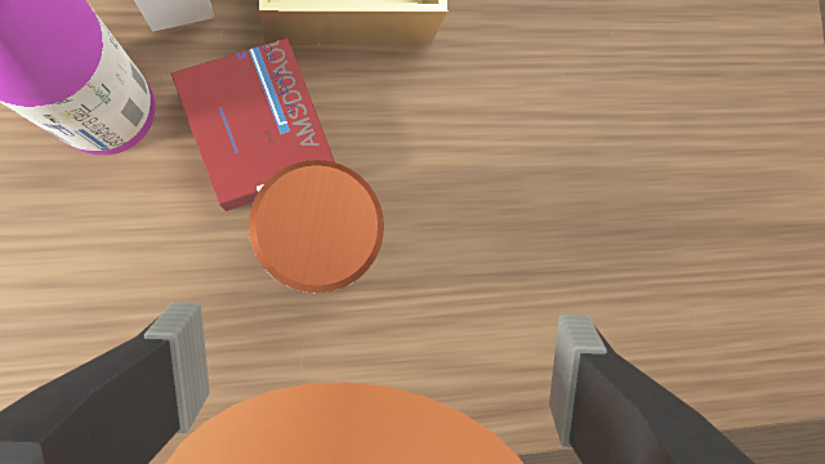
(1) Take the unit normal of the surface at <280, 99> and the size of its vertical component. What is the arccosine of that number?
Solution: about 0°
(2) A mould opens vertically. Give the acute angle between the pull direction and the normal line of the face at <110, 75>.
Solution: about 90°
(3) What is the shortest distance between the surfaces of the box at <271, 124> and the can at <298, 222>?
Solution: about 0.4 cm
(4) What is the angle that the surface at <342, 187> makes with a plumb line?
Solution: about 90°
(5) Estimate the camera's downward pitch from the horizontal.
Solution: about 79°
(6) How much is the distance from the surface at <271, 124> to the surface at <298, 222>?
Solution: about 10.6 cm
